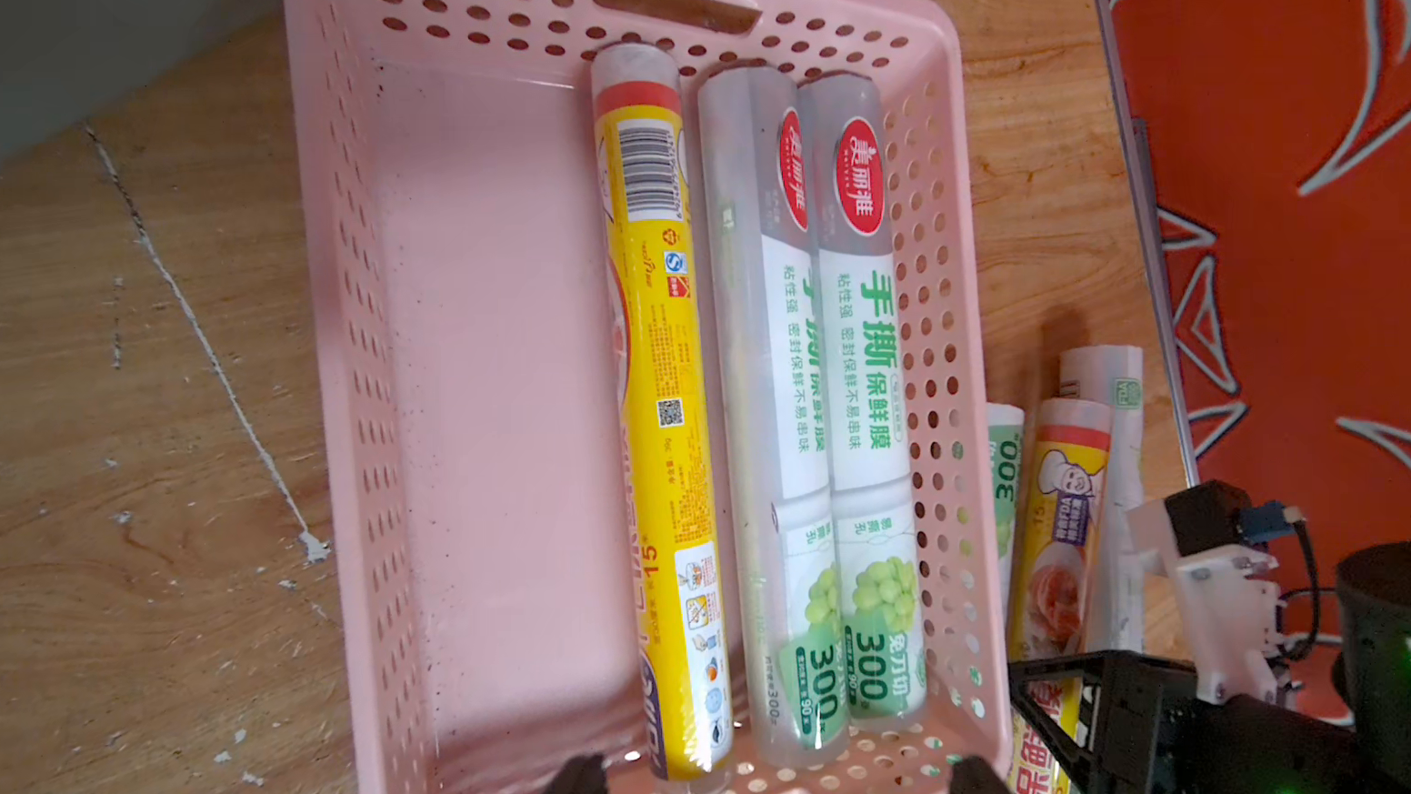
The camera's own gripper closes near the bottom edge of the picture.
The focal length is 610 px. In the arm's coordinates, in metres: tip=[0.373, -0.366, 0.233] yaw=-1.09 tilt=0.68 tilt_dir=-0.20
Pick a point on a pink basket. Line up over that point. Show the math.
Pink basket: at (446, 21)
Spot straight below the gripper: (563, 579)
Offset right in the picture ≈ -0.051 m
Offset up in the picture ≈ 0.209 m
Picture right, in the arm's axes = (cos(yaw), sin(yaw)) = (cos(-1.09), sin(-1.09)) = (0.462, -0.887)
Picture up, in the arm's axes = (-sin(yaw), cos(yaw)) = (0.887, 0.462)
Move = offset right · picture right + offset up · picture up = -0.051 · (0.462, -0.887) + 0.209 · (0.887, 0.462) = (0.162, 0.142) m
New position = tip + move = (0.373, -0.366) + (0.162, 0.142) = (0.535, -0.224) m
Length of the move = √(0.162² + 0.142²) = 0.215 m
Lined up to begin with (within 0.02 m)? 0.215 ≥ 0.02, so no
